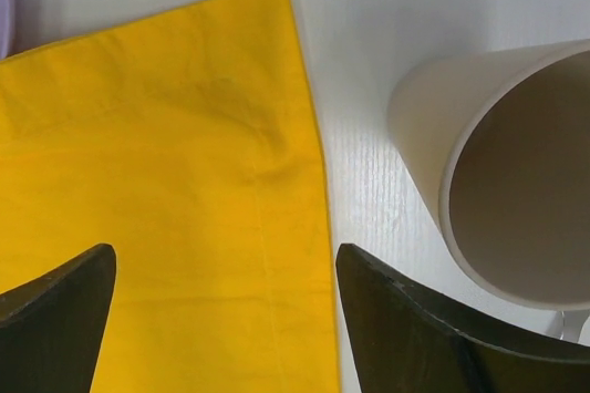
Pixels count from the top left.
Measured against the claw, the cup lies right.
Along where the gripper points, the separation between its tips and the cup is 96 millimetres.
